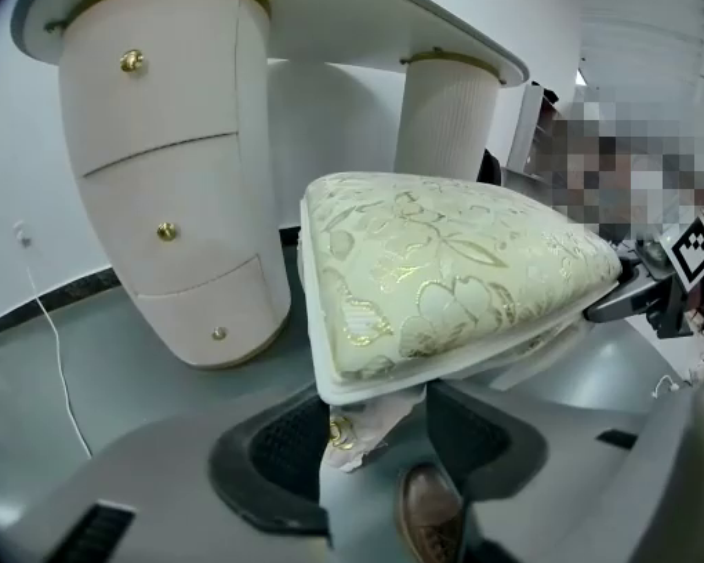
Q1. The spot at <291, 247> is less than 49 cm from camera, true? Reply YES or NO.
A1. NO

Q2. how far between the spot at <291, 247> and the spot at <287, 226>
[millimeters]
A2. 92 mm

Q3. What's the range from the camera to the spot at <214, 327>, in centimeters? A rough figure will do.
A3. Roughly 40 cm from the viewpoint.

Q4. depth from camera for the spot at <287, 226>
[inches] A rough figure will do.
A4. The spot at <287, 226> sits about 35 in away.

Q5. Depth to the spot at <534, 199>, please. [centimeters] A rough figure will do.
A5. Depth: 99 cm.

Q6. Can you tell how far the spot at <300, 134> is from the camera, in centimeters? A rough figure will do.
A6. Looks like 67 cm.

